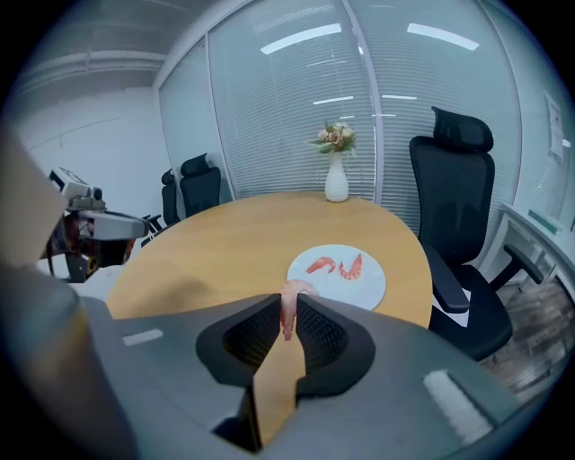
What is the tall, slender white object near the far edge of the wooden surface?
It is a white vase holding a bunch of flowers.

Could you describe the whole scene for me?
A gripper is holding a pinkish, shrimp-like item over a rounded wooden table, where a pale plate holds two more orange-pink ones. Black office chairs stand around the table, and a vase of flowers sits near its far edge. Behind them are glass partitions with blinds, and some robotic-looking equipment is on the left.

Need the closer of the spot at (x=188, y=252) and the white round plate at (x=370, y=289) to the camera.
white round plate at (x=370, y=289)

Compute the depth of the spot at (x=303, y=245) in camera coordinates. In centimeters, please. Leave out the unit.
29.7

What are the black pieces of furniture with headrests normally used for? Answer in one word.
Sitting

